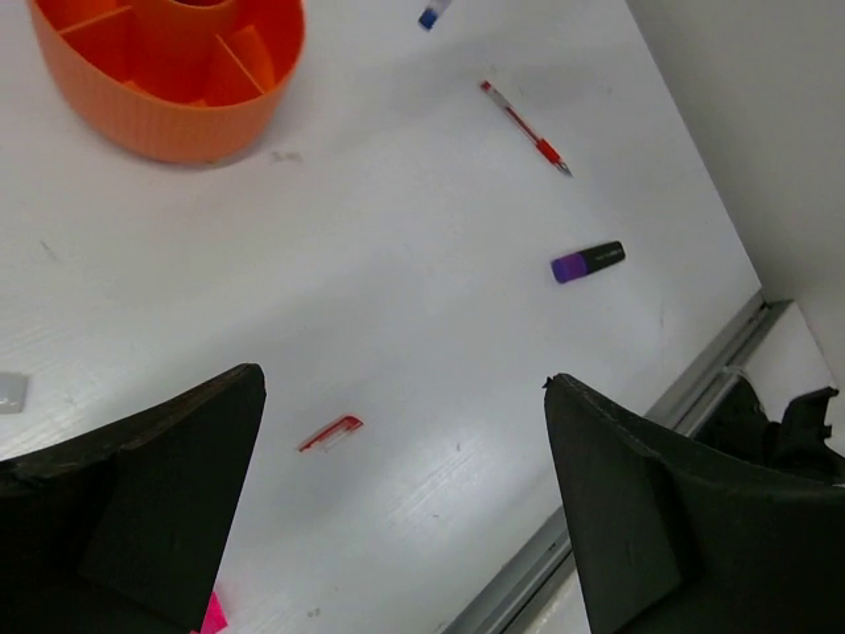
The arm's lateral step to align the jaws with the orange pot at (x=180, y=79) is fifteen centimetres left.
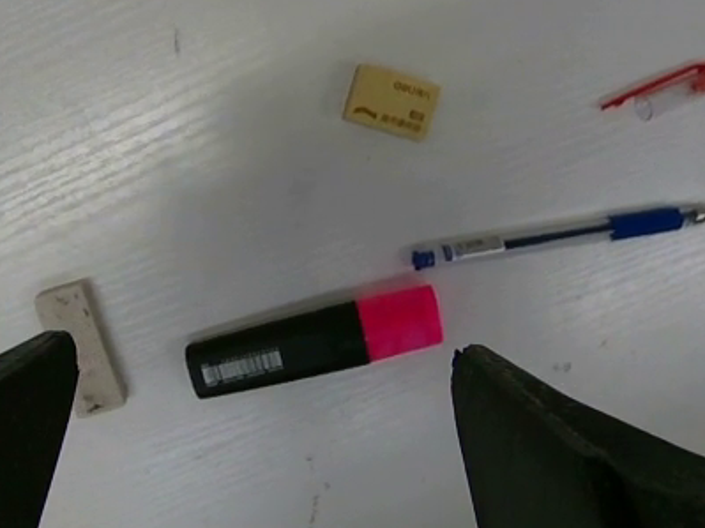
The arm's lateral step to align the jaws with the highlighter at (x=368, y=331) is four centimetres right.
